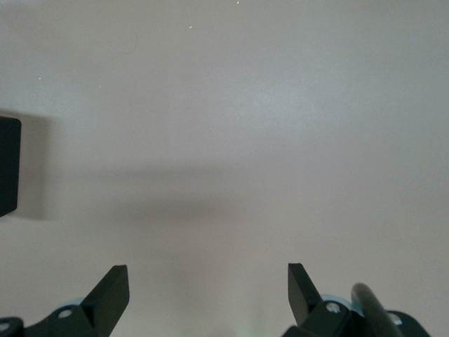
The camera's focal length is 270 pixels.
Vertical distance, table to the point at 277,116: 0.0 cm
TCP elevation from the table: 46.2 cm
